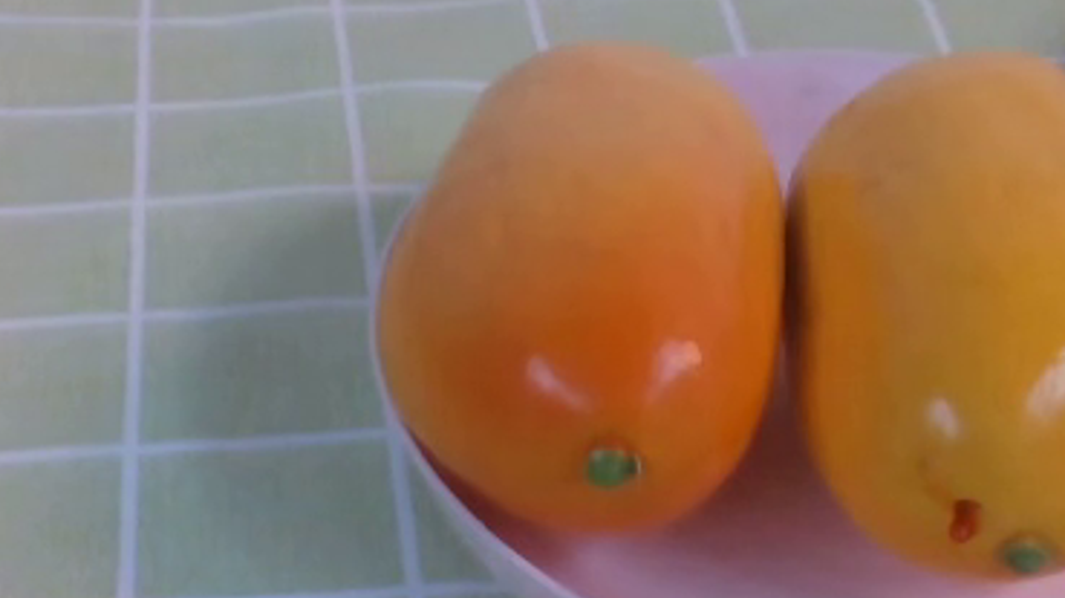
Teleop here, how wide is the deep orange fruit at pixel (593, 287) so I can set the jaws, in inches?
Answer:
My estimate is 2.6 inches.
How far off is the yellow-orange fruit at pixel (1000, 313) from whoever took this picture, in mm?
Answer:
Roughly 252 millimeters.
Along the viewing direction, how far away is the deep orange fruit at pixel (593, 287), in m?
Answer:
Roughly 0.256 meters.
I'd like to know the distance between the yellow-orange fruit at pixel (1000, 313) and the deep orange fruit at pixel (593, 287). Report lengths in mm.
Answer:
I get 58 millimeters.
